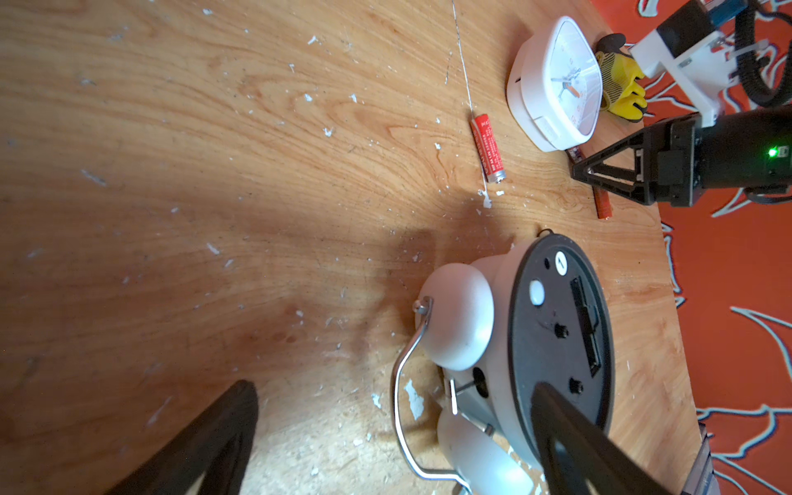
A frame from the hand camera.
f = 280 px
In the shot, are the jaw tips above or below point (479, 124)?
below
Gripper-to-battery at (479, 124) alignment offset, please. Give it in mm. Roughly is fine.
59 right / 66 up
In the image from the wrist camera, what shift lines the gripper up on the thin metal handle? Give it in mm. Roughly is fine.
15 right / 58 down
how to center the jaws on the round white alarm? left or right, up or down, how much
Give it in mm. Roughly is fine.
133 right / 89 up
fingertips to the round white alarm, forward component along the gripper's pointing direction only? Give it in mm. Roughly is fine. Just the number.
209
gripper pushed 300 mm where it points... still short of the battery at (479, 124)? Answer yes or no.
no
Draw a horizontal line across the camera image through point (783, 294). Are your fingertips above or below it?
below
